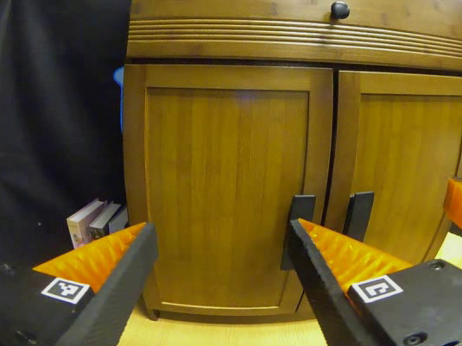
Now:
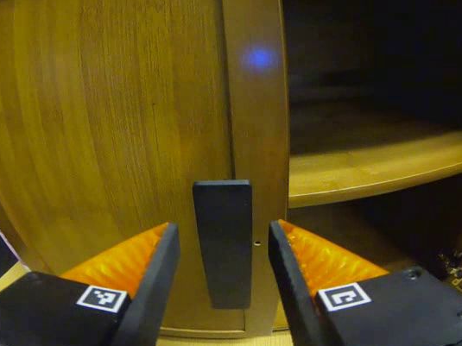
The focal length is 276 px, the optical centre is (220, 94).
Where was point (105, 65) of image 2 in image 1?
[251, 145]
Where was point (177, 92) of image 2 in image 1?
[283, 160]
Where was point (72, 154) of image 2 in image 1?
[219, 186]
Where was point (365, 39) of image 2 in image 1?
hidden
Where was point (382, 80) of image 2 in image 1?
hidden
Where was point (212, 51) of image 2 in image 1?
[301, 143]
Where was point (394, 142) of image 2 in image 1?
hidden
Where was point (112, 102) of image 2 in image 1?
[251, 162]
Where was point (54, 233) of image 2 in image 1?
[182, 234]
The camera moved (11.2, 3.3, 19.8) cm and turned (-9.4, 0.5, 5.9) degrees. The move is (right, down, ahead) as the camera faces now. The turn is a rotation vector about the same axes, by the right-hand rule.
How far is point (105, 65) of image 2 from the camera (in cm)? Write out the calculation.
Match in image 1: (251, 145)
Lens distortion: too large to triangulate
Depth by eye ~ 16.0 cm
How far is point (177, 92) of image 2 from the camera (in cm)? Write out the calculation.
Match in image 1: (283, 160)
Lens distortion: too large to triangulate
Depth by eye ~ 16.3 cm
